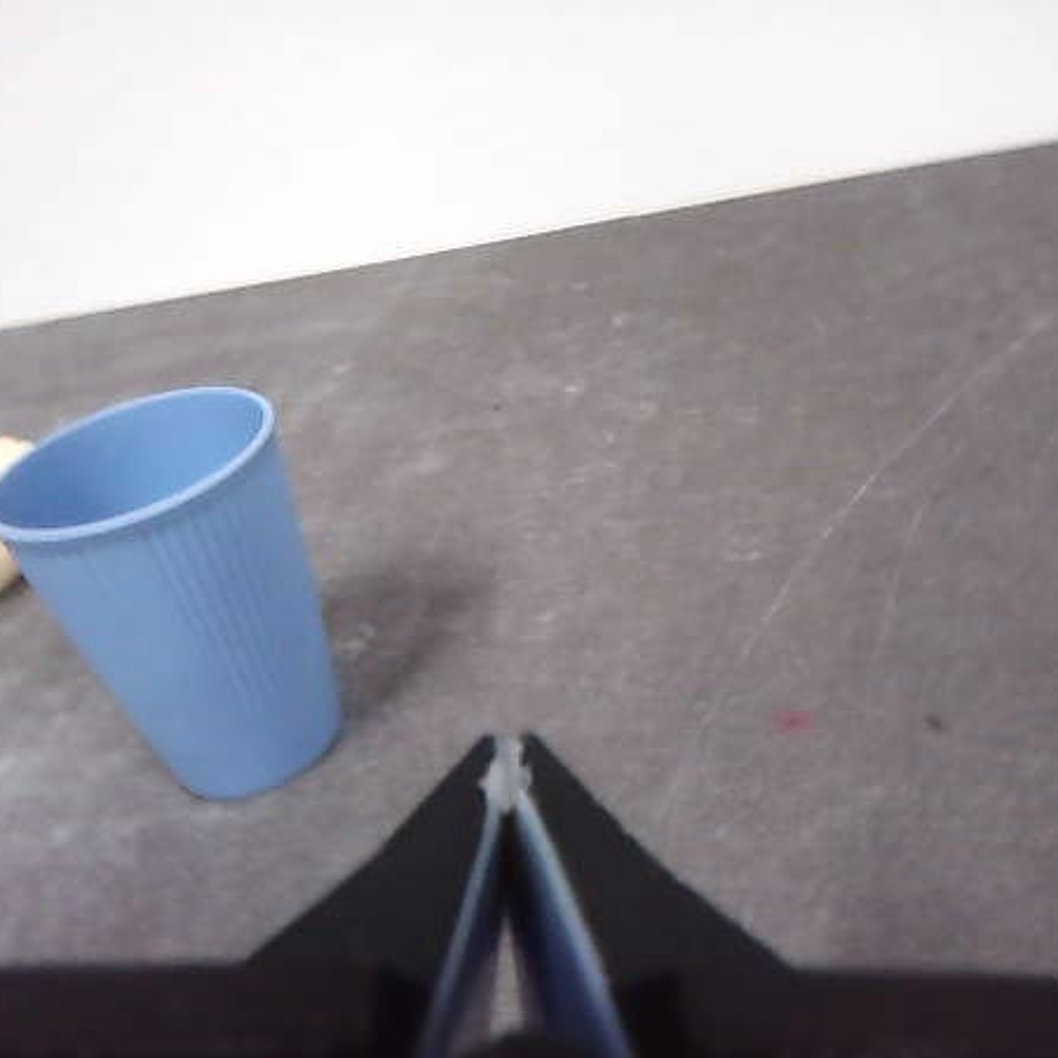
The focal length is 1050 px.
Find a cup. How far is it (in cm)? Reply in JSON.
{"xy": [181, 592], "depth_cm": 27.6}
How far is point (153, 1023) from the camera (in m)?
0.044
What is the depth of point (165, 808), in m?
0.330
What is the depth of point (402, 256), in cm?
78.4
